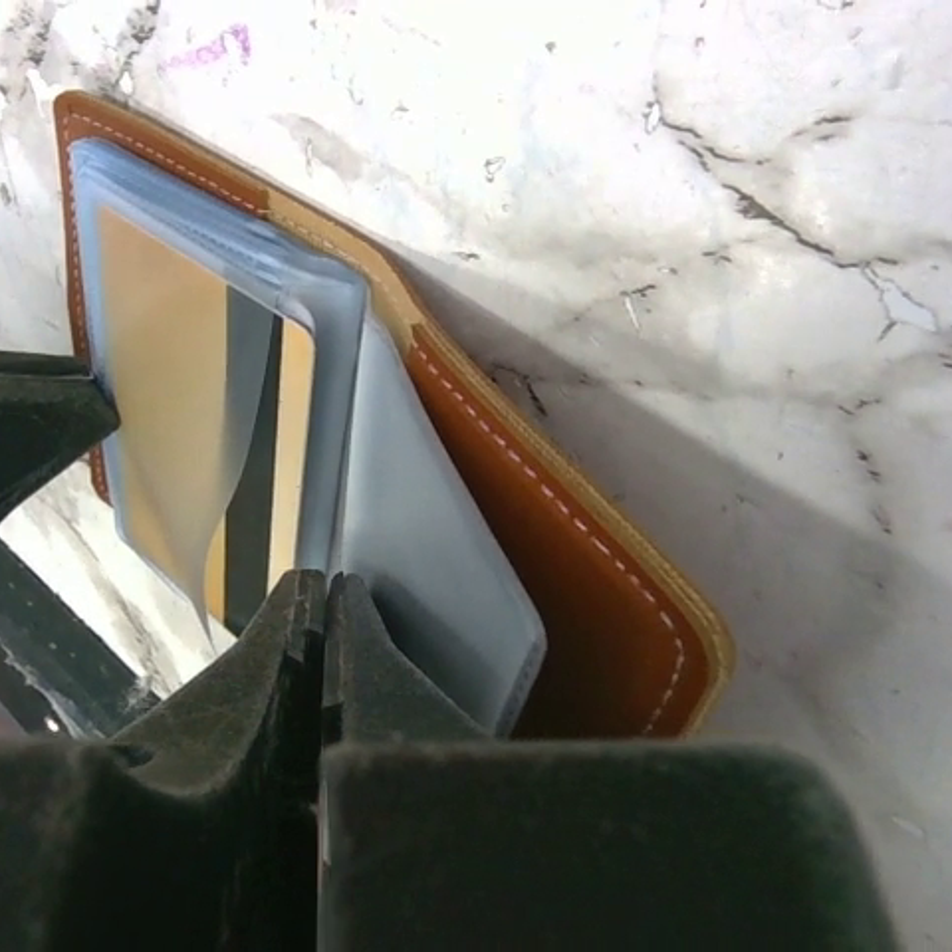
<question>Suppose the card holder at <637, 663> gets flicked horizontally so it crosses the whole picture before leaving. Does it go right or left?</question>
<answer>Left.</answer>
<question>If I flick the gold credit card at <205, 356> sideways toward whichever left-or-right border of the image is farthest, does it go left or right?</question>
<answer>Right.</answer>
<question>In a list sorted by decreasing x-coordinate, would an object exactly at the image centre come before or after the card holder at <637, 663>?</question>
<answer>After.</answer>
